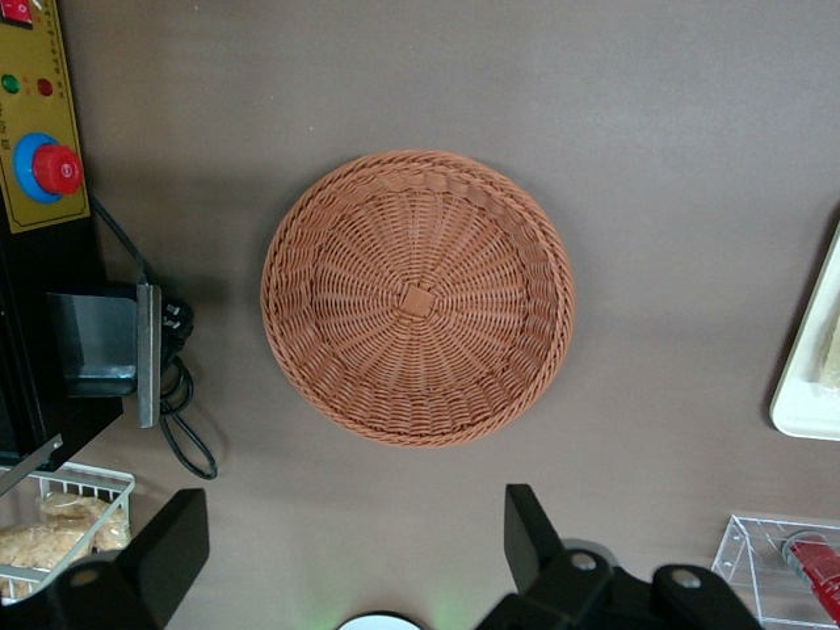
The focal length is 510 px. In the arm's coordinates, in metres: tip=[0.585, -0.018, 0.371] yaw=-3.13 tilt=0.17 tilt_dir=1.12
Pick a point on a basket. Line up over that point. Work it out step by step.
Basket: at (418, 297)
Spot straight below the gripper: (436, 261)
Error right in the picture ≈ -0.018 m
Error up in the picture ≈ -0.036 m
Picture right, in the arm's axes = (cos(yaw), sin(yaw)) = (cos(-3.13), sin(-3.13)) = (-1.000, -0.012)
Picture up, in the arm's axes = (-sin(yaw), cos(yaw)) = (0.012, -1.000)
Move = error right * picture right + error up * picture up = -0.018 * (-1.000, -0.012) + (-0.036) * (0.012, -1.000) = (0.018, 0.036) m
Goal = tip + move = (0.585, -0.018) + (0.018, 0.036) = (0.603, 0.018) m
Distance to move = sqrt(0.018^2 + 0.036^2) = 0.040 m
Lined up to begin with (within 0.02 m)? 0.040 >= 0.02, so no
